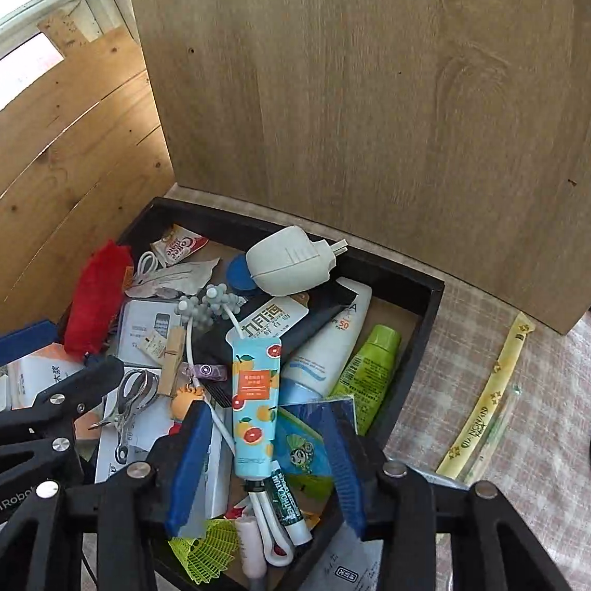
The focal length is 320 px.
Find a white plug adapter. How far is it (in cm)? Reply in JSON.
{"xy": [289, 263], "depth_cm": 24.4}
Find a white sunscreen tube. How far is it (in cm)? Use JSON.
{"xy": [330, 338], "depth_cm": 26.0}
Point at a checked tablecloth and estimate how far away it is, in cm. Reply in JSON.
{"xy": [524, 447], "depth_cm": 20.3}
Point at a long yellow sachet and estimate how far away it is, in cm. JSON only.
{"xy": [487, 401], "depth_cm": 22.4}
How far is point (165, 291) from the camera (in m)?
0.303
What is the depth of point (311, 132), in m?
0.265
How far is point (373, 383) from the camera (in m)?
0.247
